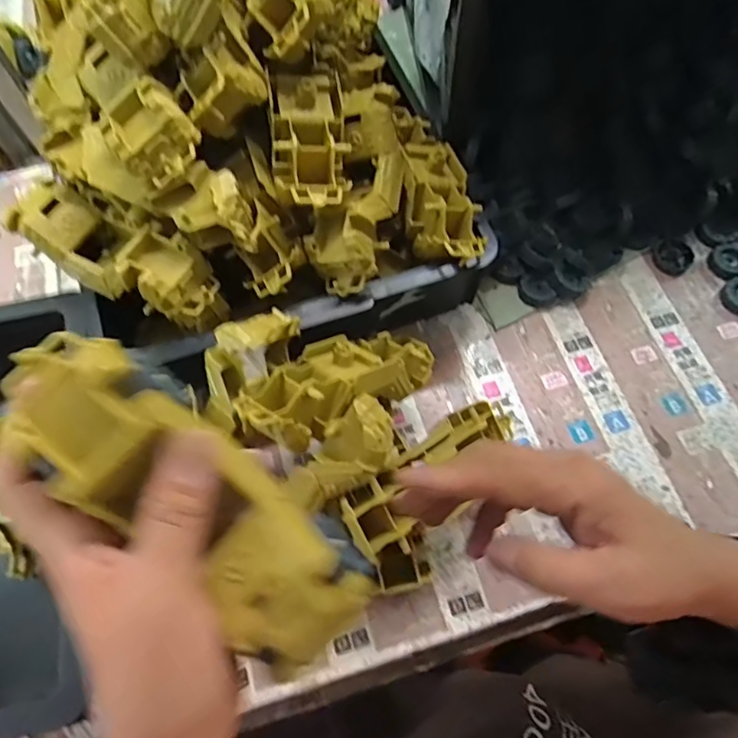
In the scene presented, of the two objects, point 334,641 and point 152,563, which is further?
point 334,641

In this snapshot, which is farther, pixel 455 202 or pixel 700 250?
pixel 700 250

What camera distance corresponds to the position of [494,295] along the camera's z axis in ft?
1.863

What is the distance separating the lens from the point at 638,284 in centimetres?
56.5

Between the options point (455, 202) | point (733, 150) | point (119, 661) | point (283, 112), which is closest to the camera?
point (119, 661)

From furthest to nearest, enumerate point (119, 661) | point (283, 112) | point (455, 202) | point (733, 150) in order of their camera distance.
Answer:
1. point (733, 150)
2. point (455, 202)
3. point (283, 112)
4. point (119, 661)

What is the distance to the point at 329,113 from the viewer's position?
1.433 ft

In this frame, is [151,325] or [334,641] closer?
[334,641]

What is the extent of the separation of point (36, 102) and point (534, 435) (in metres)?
0.533

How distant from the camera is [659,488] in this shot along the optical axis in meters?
0.485

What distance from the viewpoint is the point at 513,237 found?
22.44 inches

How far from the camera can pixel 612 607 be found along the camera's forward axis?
25.4cm

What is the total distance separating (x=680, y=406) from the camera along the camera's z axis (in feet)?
1.679

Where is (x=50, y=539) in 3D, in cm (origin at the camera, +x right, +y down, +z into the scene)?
(-12.6, 6.7, 22.1)

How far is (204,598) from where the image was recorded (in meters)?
0.219

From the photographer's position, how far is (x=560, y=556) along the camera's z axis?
26.6 cm

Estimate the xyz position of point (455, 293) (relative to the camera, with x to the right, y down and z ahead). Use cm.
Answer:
(8.4, -7.3, 54.4)

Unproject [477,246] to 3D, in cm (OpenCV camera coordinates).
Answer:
(9.0, -10.2, 46.4)

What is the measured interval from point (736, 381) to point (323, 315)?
1.284ft

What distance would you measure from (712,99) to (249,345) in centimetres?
48.1

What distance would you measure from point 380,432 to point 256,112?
10.73 inches

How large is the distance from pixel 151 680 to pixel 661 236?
1.916 feet

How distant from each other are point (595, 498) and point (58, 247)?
0.408 m
